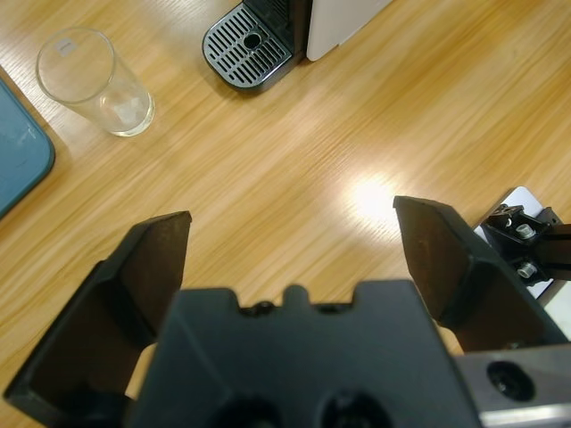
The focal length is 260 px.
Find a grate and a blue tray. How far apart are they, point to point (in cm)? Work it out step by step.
Grate: at (243, 66), depth: about 28.8 cm
Blue tray: at (27, 149), depth: about 29.4 cm
Difference in the image plane: about 26.3 cm
Depth difference = 29.4 - 28.8 = 0.6 cm
Distance = sqrt(difference in the image plane^2 + depth difference^2) = sqrt(26.3^2 + 0.6^2) = 26.3 cm
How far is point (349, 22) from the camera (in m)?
0.29
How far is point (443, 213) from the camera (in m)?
0.09
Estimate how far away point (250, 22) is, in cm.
28.8
